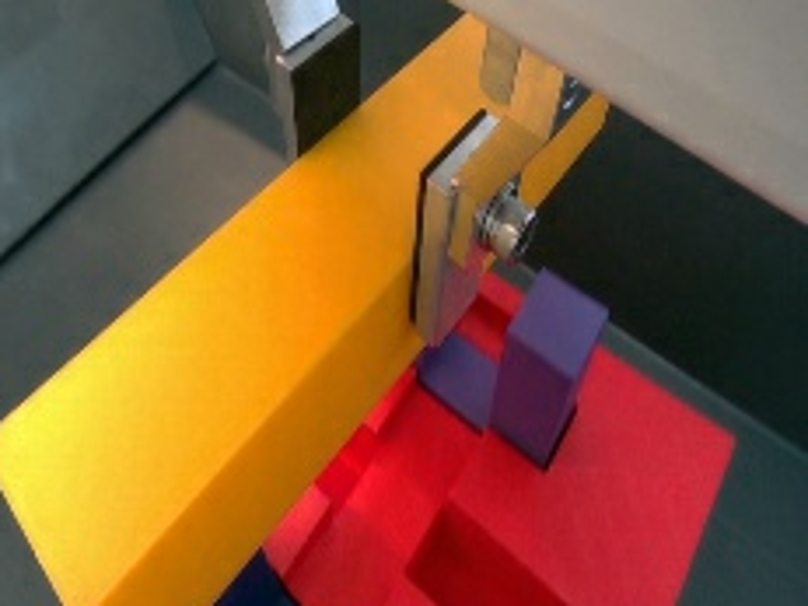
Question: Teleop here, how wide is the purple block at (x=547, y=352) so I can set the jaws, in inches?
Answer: 1.2 in

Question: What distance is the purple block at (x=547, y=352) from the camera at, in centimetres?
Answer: 21.4 cm

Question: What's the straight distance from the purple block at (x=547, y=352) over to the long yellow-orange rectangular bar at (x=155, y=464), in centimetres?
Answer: 16.3 cm

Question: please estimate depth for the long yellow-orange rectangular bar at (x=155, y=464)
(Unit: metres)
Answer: 0.097 m

